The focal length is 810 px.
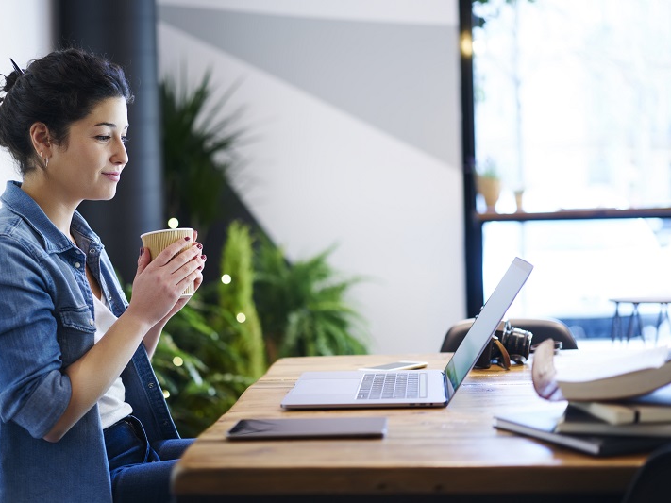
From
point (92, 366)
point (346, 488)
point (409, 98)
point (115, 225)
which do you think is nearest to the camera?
point (346, 488)

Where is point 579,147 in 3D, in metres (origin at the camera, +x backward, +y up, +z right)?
(-4.55, 0.58, 1.36)

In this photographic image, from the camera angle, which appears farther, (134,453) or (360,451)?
(134,453)

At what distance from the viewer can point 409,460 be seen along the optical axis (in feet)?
4.06

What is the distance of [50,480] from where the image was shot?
1.56 metres

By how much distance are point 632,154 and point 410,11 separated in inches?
57.0

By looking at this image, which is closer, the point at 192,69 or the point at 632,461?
the point at 632,461

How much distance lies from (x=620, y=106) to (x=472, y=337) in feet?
10.4

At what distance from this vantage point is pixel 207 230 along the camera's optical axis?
14.7ft

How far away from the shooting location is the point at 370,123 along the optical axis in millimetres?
4465

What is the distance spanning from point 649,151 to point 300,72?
77.3 inches

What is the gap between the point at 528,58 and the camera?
4.56 metres

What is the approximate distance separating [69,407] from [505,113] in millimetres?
3572

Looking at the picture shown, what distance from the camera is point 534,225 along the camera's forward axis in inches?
181

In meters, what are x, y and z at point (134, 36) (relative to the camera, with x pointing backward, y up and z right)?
(-3.67, 0.97, -0.91)

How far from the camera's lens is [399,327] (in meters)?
4.50

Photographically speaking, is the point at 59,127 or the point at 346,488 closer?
the point at 346,488

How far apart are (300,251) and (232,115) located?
84cm

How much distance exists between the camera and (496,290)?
181 cm

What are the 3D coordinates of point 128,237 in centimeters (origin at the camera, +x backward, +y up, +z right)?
(-361, 6, -92)

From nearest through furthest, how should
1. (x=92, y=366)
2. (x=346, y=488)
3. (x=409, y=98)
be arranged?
1. (x=346, y=488)
2. (x=92, y=366)
3. (x=409, y=98)

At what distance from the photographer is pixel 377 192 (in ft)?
14.7

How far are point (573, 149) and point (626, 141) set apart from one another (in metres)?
0.28
